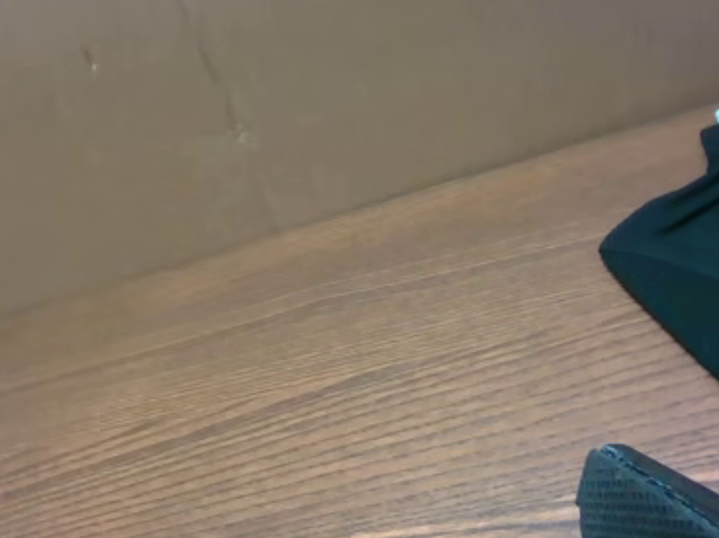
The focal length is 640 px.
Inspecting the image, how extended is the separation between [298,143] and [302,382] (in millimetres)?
260

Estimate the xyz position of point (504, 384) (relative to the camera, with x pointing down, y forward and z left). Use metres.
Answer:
(0.064, 0.371, -0.080)

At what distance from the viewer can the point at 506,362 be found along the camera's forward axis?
38.6cm

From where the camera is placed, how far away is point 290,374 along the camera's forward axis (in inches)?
17.19

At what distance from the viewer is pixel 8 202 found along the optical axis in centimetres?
61.3

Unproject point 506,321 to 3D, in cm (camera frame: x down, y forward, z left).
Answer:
(3.3, 41.9, -9.1)

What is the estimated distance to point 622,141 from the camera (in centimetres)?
58.8

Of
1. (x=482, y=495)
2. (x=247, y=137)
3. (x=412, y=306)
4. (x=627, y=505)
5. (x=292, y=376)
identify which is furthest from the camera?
(x=247, y=137)

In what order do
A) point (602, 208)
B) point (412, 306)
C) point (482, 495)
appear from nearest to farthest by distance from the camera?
point (482, 495) < point (412, 306) < point (602, 208)

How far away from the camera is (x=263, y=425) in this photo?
40.0cm

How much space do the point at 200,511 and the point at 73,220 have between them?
0.394m

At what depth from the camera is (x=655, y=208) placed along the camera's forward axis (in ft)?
1.496

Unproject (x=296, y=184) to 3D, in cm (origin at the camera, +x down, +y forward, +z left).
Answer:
(-8.3, 62.1, 6.3)

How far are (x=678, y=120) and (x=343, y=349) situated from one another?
37.4 centimetres

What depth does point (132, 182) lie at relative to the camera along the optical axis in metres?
0.610

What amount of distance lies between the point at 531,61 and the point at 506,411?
1.128 feet

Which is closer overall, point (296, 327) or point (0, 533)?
point (0, 533)

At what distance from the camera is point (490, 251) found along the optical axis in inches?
19.53

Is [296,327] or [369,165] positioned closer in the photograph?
[296,327]

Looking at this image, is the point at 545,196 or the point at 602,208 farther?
the point at 545,196

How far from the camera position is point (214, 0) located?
52.1cm

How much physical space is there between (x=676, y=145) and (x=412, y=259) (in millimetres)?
238

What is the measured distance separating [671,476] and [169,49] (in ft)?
1.794
